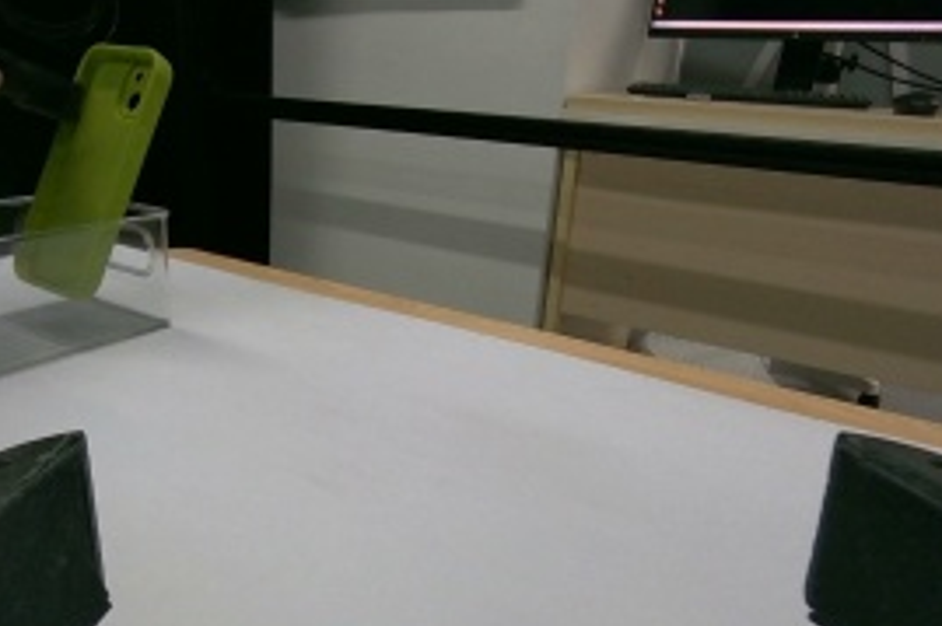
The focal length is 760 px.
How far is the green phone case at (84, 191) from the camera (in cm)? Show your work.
Real span ≈ 14.7 cm
Endpoints: (49, 290), (136, 46)
Apparent span = √((136 − 49)² + (290 − 46)²) = 259 px
Distance = focal length × real span ÷ apparent span = 760 × 14.7 ÷ 259 = 43.1 cm
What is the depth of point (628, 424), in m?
0.384
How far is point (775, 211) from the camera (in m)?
1.317
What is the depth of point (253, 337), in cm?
48.1
